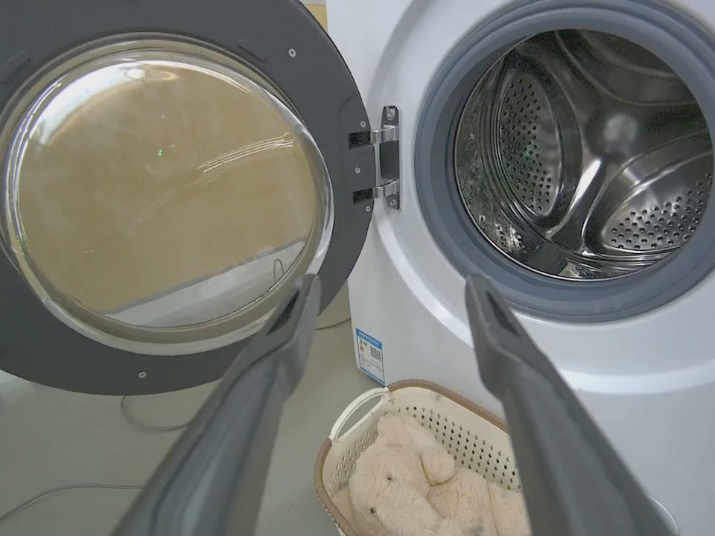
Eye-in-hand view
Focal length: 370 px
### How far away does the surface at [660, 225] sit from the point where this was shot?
approx. 58.1cm

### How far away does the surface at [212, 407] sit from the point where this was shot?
approx. 7.0cm

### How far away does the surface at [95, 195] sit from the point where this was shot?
approx. 33.1cm

